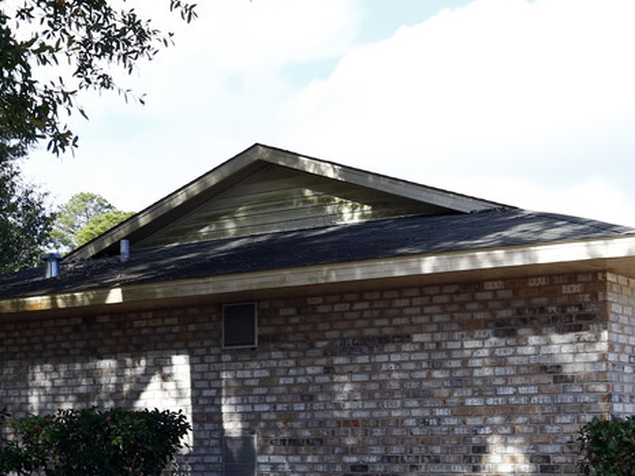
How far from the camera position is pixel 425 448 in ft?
35.2

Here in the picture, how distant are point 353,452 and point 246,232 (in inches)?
205

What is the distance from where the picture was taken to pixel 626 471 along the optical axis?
8970mm

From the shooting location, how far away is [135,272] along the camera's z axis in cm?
1386

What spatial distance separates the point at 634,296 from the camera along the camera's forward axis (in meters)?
10.3

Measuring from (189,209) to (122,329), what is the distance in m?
3.32

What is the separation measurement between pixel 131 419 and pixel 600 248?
239 inches

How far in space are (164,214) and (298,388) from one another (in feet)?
18.1

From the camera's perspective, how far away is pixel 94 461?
12.2 metres

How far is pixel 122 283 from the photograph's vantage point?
12.8m

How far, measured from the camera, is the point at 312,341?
38.8 feet

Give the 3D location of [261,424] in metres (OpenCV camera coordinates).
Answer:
(-0.62, 2.15, 12.15)

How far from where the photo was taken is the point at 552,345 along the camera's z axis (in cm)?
1002

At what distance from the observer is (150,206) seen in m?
16.6

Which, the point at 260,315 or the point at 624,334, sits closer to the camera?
the point at 624,334

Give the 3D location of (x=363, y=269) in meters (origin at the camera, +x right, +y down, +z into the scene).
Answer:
(0.47, 0.32, 10.48)

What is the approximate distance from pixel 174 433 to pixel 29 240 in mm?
15653

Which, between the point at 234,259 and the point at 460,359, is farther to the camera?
the point at 234,259

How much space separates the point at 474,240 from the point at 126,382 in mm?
5324

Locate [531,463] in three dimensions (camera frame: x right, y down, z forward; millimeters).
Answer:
(2091, 2209, 9994)
